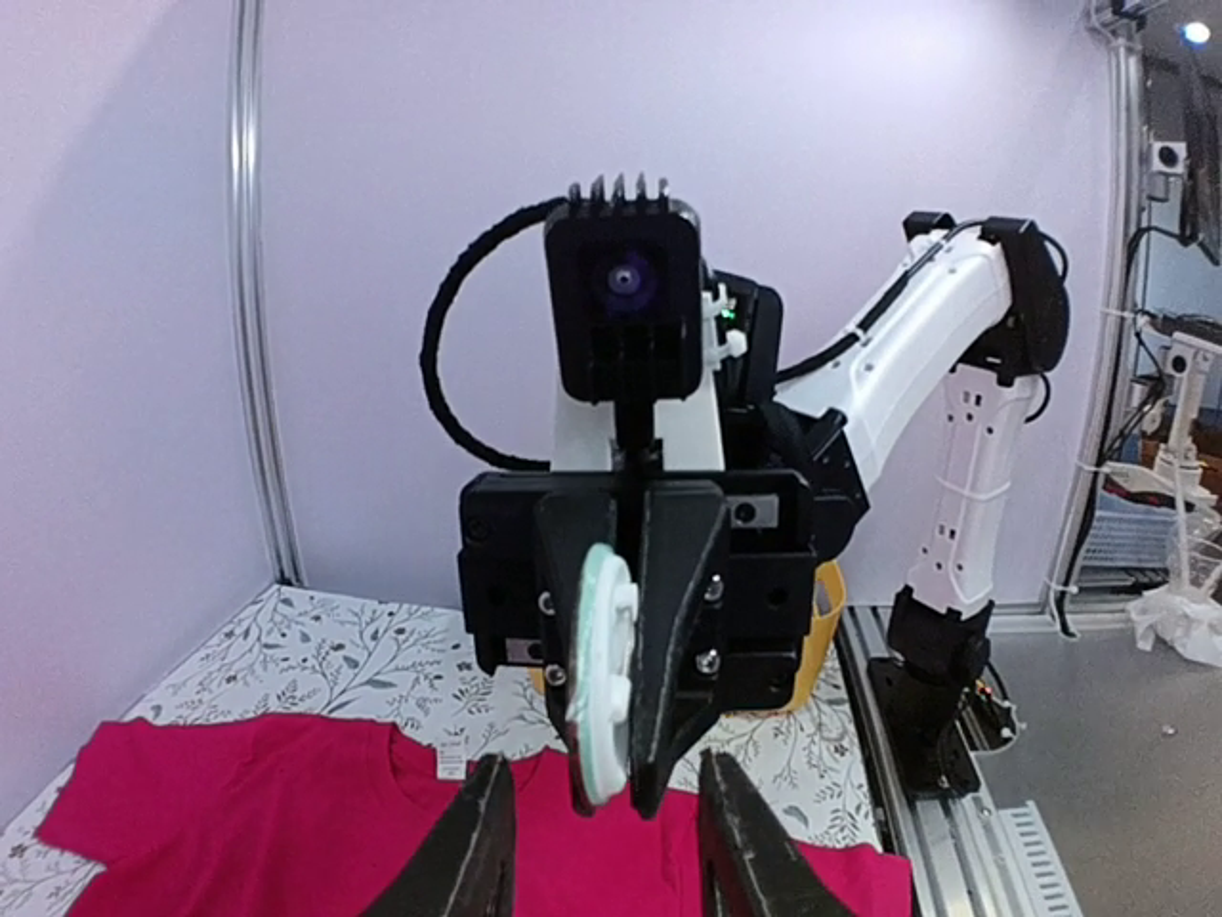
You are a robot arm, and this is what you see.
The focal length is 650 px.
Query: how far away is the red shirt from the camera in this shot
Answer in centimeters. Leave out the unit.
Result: 41.4
